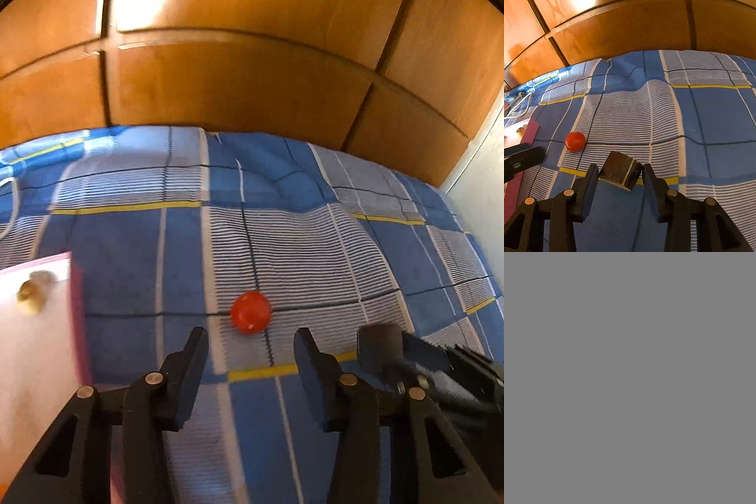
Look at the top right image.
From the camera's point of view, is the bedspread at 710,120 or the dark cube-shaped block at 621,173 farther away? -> the bedspread
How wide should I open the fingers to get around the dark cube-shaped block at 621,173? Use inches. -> 1.3 in
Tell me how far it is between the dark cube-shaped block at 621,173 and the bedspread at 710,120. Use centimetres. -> 13.8 cm
